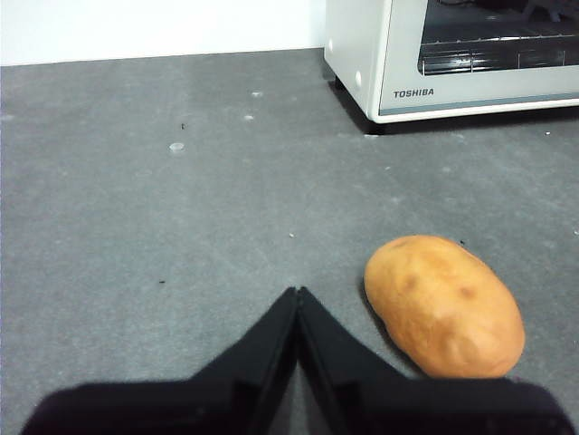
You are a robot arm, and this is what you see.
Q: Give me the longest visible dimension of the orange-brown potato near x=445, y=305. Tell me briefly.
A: Physically, the orange-brown potato near x=445, y=305 is about 3.5 in in length.
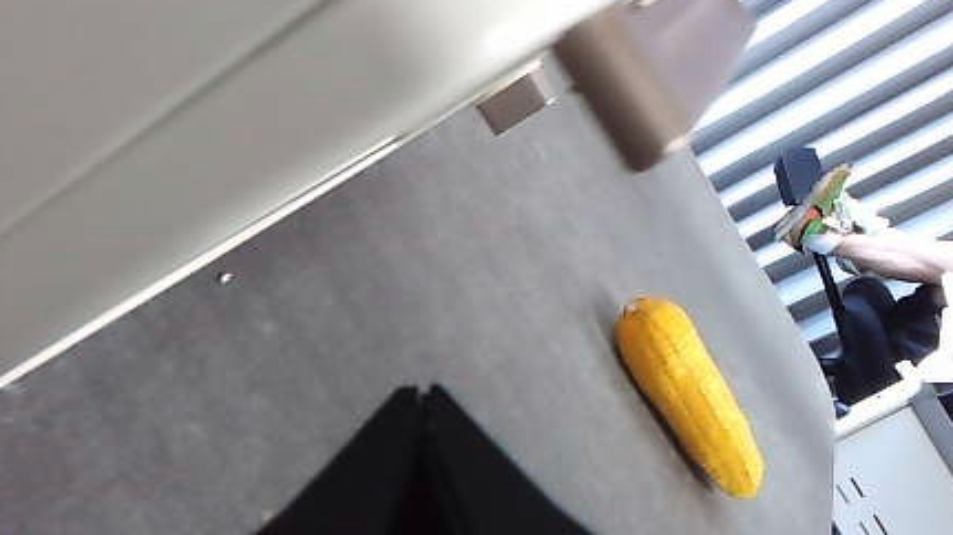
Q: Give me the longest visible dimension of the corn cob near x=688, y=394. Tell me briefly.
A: Physically, the corn cob near x=688, y=394 is about 5.3 in in length.
